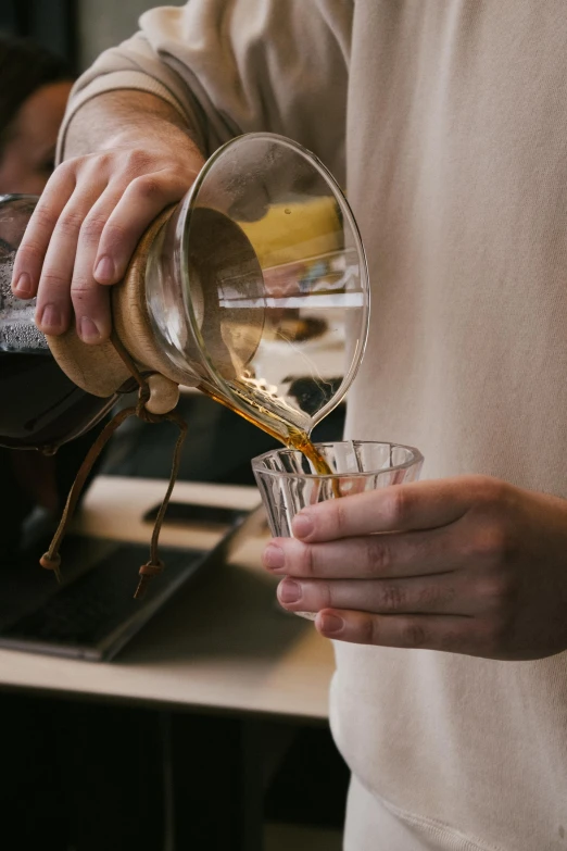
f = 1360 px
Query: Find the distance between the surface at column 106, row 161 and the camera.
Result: 0.618 meters.
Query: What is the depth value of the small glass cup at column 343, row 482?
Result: Looks like 0.576 meters.
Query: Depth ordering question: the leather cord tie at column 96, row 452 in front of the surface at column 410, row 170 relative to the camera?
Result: Yes.
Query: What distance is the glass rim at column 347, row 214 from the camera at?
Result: Roughly 0.621 meters.
